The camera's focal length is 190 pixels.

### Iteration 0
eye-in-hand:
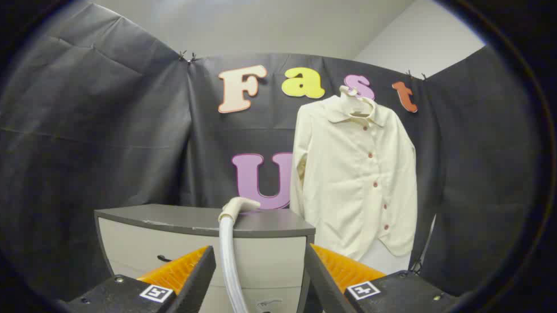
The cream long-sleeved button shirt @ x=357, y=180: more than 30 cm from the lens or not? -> Yes
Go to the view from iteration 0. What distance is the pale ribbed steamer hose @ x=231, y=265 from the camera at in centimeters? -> The camera is 22.2 cm from the pale ribbed steamer hose @ x=231, y=265.
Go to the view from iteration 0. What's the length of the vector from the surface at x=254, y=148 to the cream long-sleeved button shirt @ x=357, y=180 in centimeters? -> Close to 51.0 cm.

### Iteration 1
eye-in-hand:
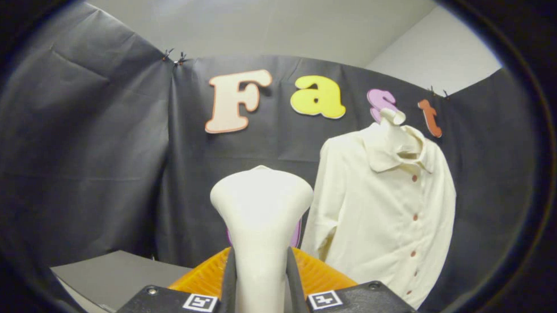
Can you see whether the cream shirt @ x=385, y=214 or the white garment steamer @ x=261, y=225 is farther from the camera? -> Probably the cream shirt.
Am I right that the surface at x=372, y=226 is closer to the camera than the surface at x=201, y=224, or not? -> Yes
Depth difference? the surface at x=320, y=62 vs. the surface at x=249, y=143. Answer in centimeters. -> Depth difference is 17.4 cm.
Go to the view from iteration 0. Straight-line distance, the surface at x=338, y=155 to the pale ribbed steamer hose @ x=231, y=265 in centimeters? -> Close to 42.6 cm.

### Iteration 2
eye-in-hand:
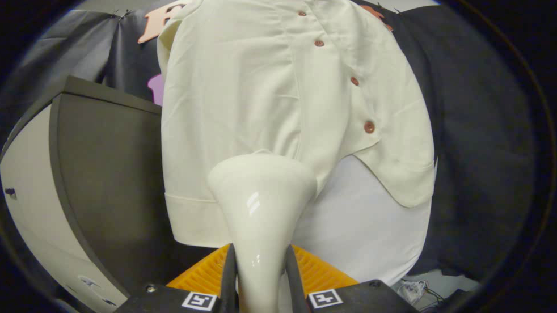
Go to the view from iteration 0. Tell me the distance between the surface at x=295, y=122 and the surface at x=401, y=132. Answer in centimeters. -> Roughly 49.9 cm in a straight line.
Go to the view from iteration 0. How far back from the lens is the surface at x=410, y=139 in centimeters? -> That's 94.0 cm.
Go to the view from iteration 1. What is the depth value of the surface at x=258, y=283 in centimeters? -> Around 9.6 cm.
